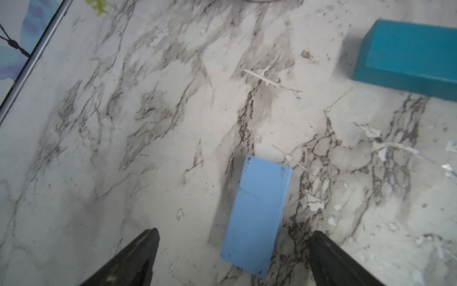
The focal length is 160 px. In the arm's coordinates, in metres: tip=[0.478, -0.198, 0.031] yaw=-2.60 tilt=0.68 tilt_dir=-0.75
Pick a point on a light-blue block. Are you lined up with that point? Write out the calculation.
Light-blue block: pixel (258, 207)
Spot straight below the gripper: (231, 235)
Offset right in the picture ≈ 0.017 m
Offset up in the picture ≈ 0.015 m
Picture right, in the arm's axes = (cos(yaw), sin(yaw)) = (cos(-2.60), sin(-2.60)) = (-0.857, -0.516)
Picture up, in the arm's axes = (-sin(yaw), cos(yaw)) = (0.516, -0.857)
Move = offset right · picture right + offset up · picture up = 0.017 · (-0.857, -0.516) + 0.015 · (0.516, -0.857) = (-0.007, -0.022) m
Target = tip + move = (0.478, -0.198) + (-0.007, -0.022) = (0.471, -0.220) m
Length of the move = √((-0.007)² + (-0.022)²) = 0.023 m
Lined up (within 0.02 m)? 0.023 ≥ 0.02, so no
